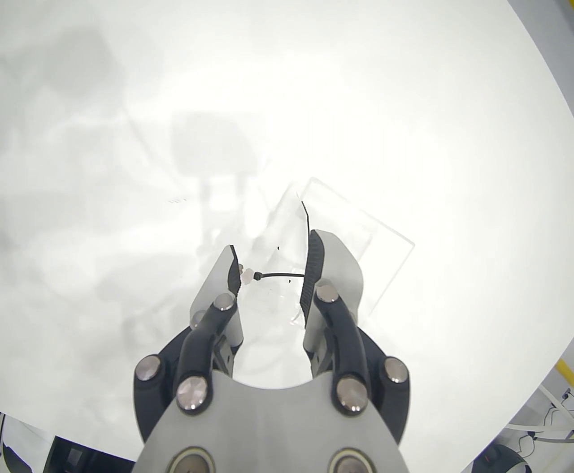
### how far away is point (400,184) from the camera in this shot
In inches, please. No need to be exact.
Point (400,184) sits about 8in away.

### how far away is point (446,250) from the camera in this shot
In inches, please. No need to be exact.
Point (446,250) sits about 9in away.

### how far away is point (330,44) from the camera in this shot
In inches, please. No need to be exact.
Point (330,44) sits about 6in away.

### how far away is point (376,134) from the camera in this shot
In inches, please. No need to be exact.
Point (376,134) sits about 7in away.

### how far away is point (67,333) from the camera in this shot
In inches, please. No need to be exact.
Point (67,333) sits about 7in away.

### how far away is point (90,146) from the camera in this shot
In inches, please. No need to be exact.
Point (90,146) sits about 6in away.

